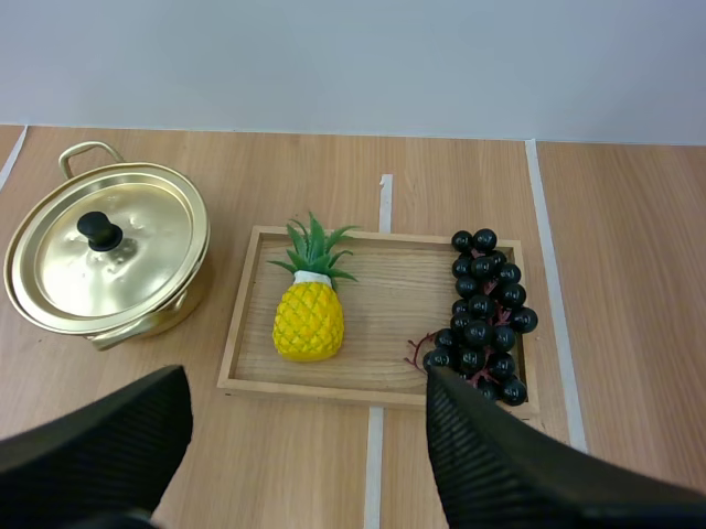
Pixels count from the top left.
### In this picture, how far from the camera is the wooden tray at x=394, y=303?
Close to 0.398 meters.

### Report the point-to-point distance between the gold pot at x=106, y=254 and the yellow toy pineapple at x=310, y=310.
It's about 0.178 meters.

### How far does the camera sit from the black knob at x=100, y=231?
It's 0.340 meters away.

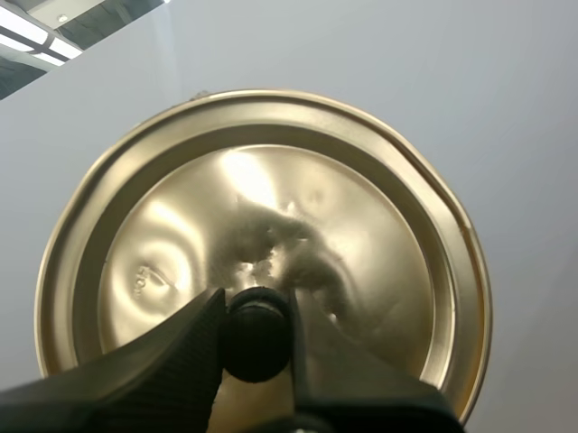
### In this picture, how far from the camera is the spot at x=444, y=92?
Close to 0.423 meters.

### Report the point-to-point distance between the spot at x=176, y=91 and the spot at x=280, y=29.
It's about 0.149 meters.

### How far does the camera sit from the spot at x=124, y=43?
It's 0.430 meters away.

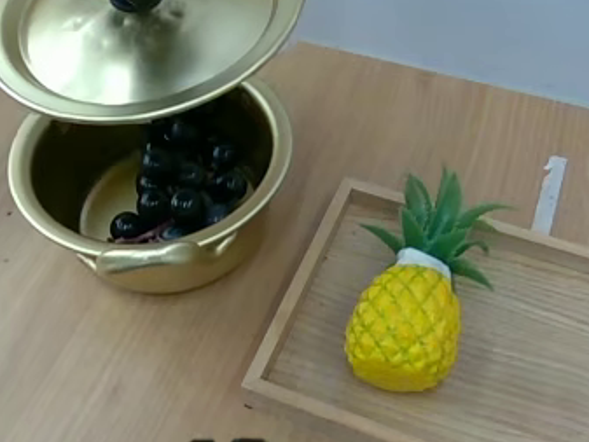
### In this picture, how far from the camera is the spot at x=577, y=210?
Close to 0.452 meters.

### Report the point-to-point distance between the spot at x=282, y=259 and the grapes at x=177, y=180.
It's about 0.083 meters.

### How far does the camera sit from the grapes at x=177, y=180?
It's 0.416 meters away.

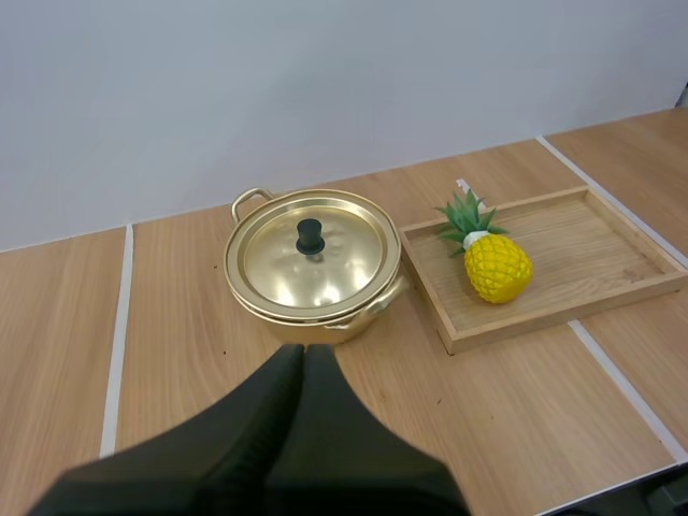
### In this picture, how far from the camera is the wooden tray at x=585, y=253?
Close to 0.467 meters.

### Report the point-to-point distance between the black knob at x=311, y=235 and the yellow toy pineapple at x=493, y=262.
It's about 0.173 meters.

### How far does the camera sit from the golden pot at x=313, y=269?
It's 0.382 meters away.

